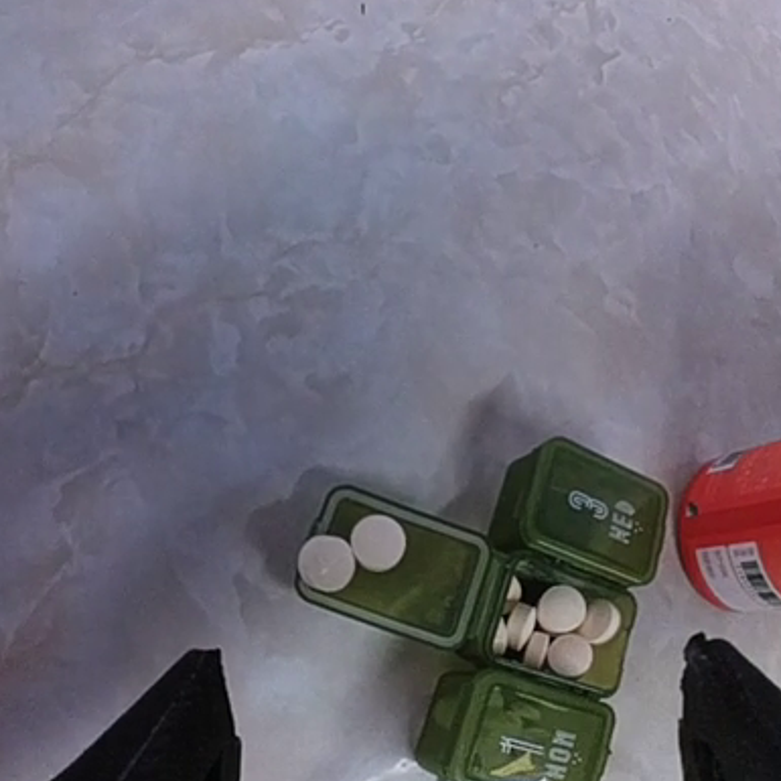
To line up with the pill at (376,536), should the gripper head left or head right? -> Left
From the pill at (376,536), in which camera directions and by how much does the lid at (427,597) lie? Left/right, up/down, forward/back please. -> Right 11 mm; down 14 mm; forward 0 mm
